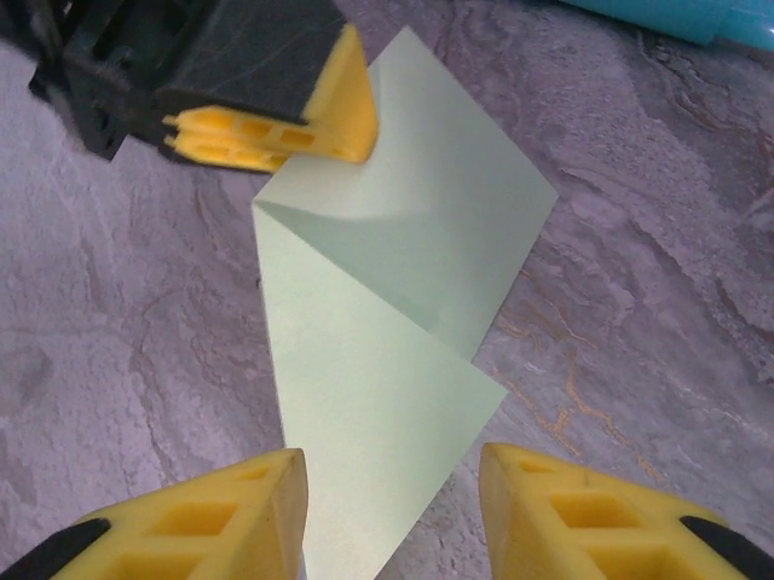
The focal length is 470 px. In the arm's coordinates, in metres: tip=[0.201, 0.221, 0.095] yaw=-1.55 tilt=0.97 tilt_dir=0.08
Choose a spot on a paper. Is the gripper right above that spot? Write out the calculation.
Paper: at (393, 254)
Where the gripper would land: (411, 498)
Offset right in the image ≈ -0.002 m
Offset up in the image ≈ 0.080 m
Image right, in the arm's axes = (cos(yaw), sin(yaw)) = (cos(-1.55), sin(-1.55)) = (0.021, -1.000)
Image up, in the arm's axes = (-sin(yaw), cos(yaw)) = (1.000, 0.021)
Move = offset right × image right + offset up × image up = -0.002 × (0.021, -1.000) + 0.080 × (1.000, 0.021) = (0.080, 0.004) m
New position = tip + move = (0.201, 0.221) + (0.080, 0.004) = (0.281, 0.225) m
Distance to move = √(0.080² + 0.004²) = 0.080 m
Lined up (within 0.02 m)? 0.080 ≥ 0.02, so no
